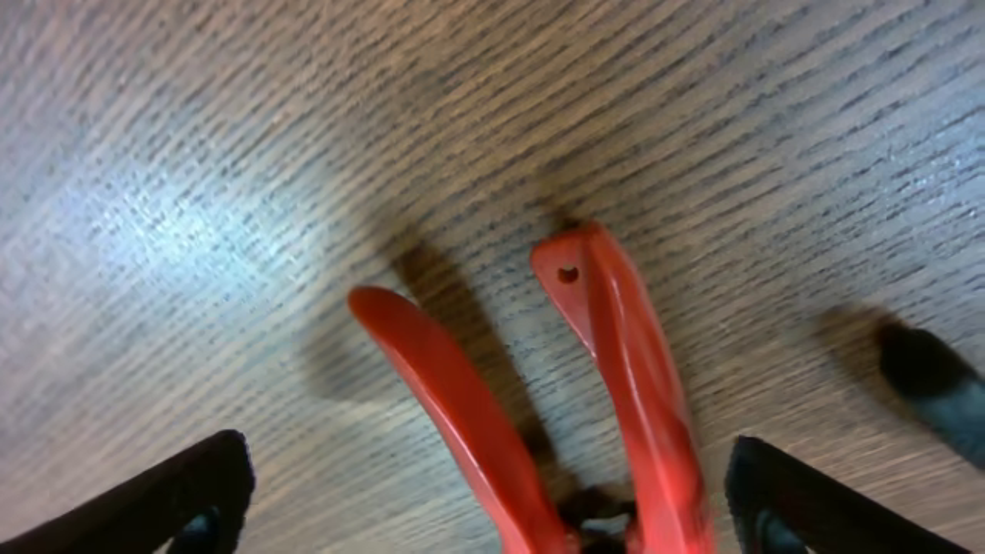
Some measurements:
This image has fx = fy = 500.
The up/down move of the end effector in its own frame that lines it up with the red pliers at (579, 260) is 1.5 inches up.
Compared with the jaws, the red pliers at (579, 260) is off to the right.
